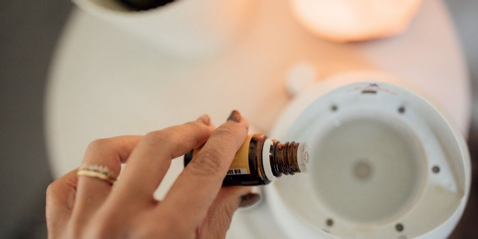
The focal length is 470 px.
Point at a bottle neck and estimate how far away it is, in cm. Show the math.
Pixel: (284, 158)
Endpoints: (284, 143), (284, 174)
Span in the image = 174 - 143 = 31 px
Actual span ≈ 1.6 cm
Depth = focal length × actual span / span in the image = 470 × 1.6 / 31 = 24.3 cm
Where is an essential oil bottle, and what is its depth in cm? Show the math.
Pixel: (262, 161)
Endpoints: (185, 165), (308, 156)
Span in the image = √((308 - 185)² + (165 - 156)²) = 123 px
Actual span ≈ 6.4 cm
Depth = focal length × actual span / span in the image = 470 × 6.4 / 123 = 24.5 cm
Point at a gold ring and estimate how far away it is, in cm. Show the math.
Pixel: (97, 172)
Endpoints: (78, 168), (117, 177)
Span in the image = √((117 - 78)² + (177 - 168)²) = 40 px
Actual span ≈ 1.9 cm
Depth = focal length × actual span / span in the image = 470 × 1.9 / 40 = 22.3 cm
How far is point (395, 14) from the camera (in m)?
0.319
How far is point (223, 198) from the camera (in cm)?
25.9
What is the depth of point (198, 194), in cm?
20.9
